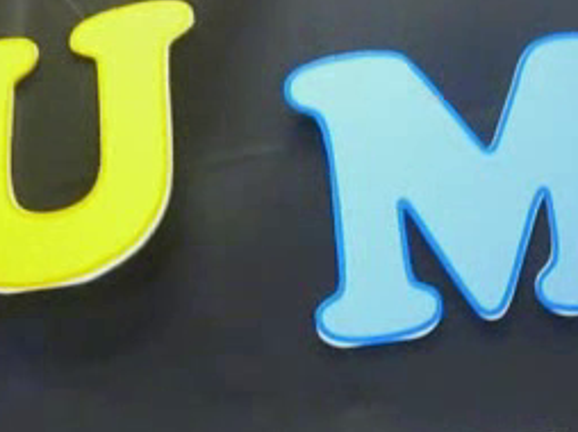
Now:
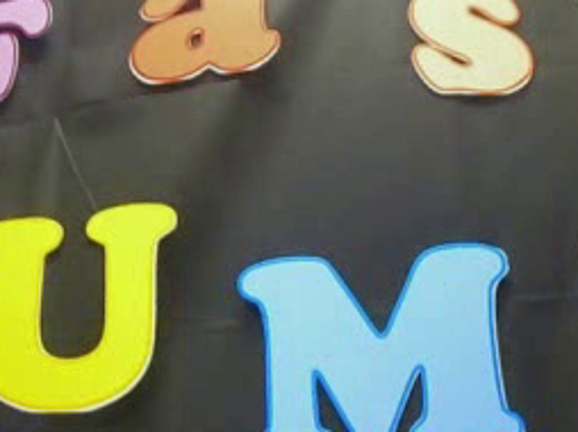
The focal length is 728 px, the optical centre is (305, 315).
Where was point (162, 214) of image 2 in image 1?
[173, 12]
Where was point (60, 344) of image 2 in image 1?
[40, 195]
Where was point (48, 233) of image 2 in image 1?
[19, 54]
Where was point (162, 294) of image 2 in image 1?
[179, 114]
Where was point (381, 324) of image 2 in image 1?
[485, 134]
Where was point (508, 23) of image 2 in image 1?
out of view
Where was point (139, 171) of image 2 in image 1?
out of view
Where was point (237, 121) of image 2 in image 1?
out of view
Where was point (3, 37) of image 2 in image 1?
out of view
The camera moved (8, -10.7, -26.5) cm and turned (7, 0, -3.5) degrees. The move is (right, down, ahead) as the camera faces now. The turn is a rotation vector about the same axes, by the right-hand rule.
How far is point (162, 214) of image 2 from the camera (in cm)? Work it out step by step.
Same point in image 1: (173, 12)
Lens distortion: too large to triangulate
Depth by eye ≈ 97.8 cm
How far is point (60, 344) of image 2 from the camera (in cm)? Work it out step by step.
Same point in image 1: (40, 195)
Lens distortion: too large to triangulate
Depth by eye ≈ 94.8 cm
